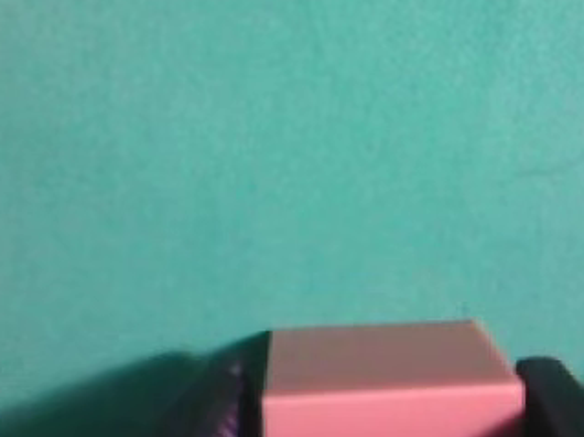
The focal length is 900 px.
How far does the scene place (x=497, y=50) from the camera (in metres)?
0.130

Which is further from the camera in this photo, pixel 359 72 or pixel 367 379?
pixel 359 72

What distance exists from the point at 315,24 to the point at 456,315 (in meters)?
0.049

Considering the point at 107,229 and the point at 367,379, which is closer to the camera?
the point at 367,379

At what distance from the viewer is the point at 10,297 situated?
0.453 ft

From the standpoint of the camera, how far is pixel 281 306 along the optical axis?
0.137 m

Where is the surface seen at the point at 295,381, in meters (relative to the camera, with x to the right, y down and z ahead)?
(0.001, 0.018, 0.105)

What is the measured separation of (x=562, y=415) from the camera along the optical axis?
0.097 metres

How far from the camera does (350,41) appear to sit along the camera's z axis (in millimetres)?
131

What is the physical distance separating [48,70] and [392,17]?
0.050m

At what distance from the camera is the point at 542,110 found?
0.131m

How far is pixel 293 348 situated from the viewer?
123 mm

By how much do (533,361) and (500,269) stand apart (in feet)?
0.074

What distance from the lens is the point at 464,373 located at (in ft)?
0.340

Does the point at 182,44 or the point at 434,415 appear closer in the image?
the point at 434,415

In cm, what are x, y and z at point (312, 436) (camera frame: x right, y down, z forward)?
(0.2, 2.3, 9.9)

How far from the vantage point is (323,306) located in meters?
0.137

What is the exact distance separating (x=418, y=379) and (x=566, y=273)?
44 millimetres

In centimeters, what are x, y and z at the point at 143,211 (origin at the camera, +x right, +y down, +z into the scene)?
(-2.2, -0.1, 13.6)
